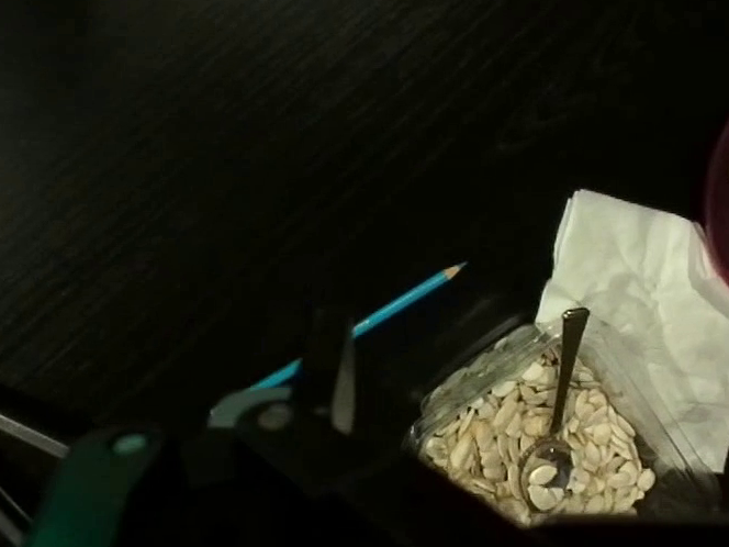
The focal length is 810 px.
What depth would a depth sensor at the camera report for the point at (37, 256)? (Unit: m)
approximately 0.445 m
What distance is the metal tea spoon seen at (569, 369) from the camera at? (Unit: m)
approximately 0.440 m
Depth estimate for the point at (42, 23), please. (Unit: m)
approximately 0.417 m
Give me the range from the camera to the point at (463, 1). (Unit: m)
approximately 0.447 m
Camera distance of the point at (122, 302)? (Unit: m)
approximately 0.458 m
Distance of the point at (450, 214) from the lens? (Unit: m)
approximately 0.476 m
How far would I have to move to get from the point at (42, 23) to the metal tea spoon seen at (569, 369) in a straight line? (Unit: m)
approximately 0.330 m
